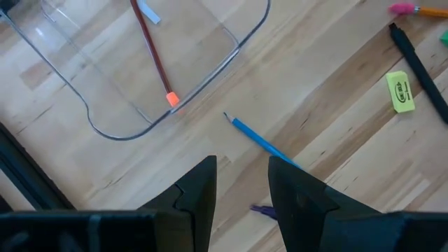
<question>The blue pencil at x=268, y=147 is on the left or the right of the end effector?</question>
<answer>Right</answer>
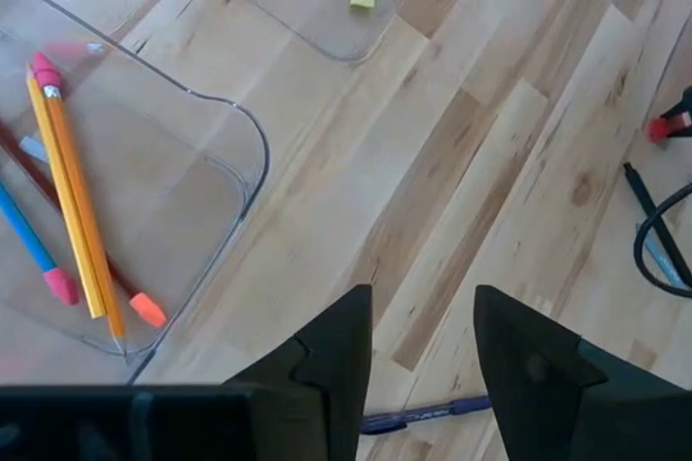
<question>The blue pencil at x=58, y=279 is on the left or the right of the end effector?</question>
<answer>Left</answer>
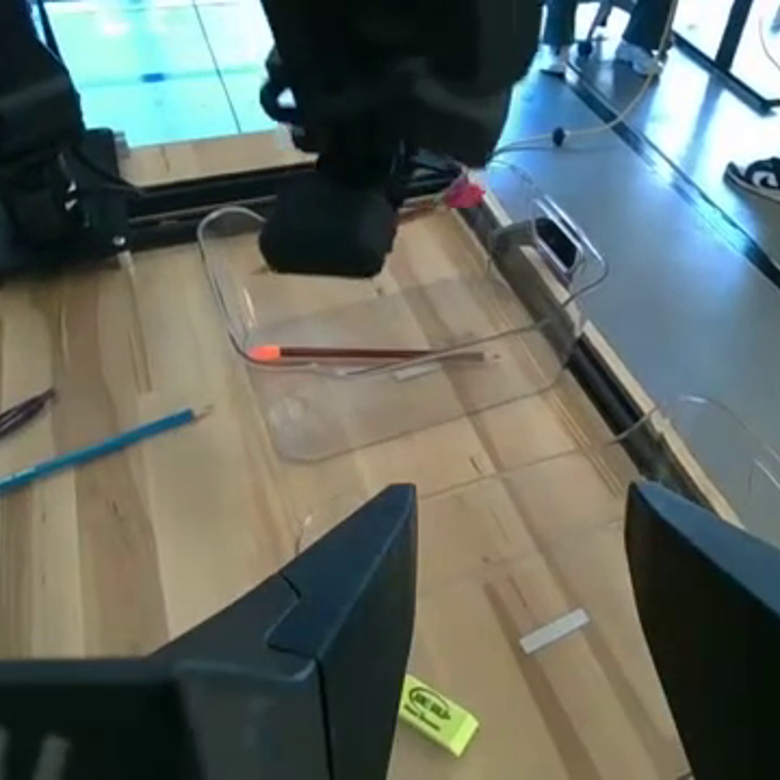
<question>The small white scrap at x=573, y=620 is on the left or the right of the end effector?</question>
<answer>Right</answer>
